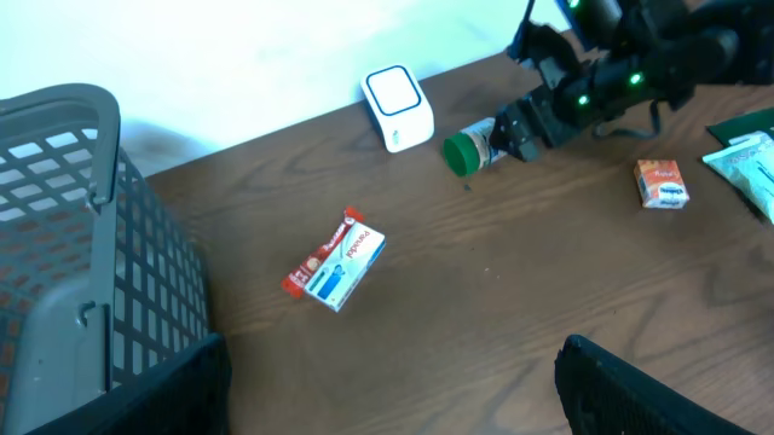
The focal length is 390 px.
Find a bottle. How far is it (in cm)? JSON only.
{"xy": [472, 155], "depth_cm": 57.7}
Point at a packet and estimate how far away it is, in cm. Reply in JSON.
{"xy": [743, 162], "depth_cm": 57.3}
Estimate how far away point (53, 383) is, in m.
0.483
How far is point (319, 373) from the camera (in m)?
0.482
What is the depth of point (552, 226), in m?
0.564
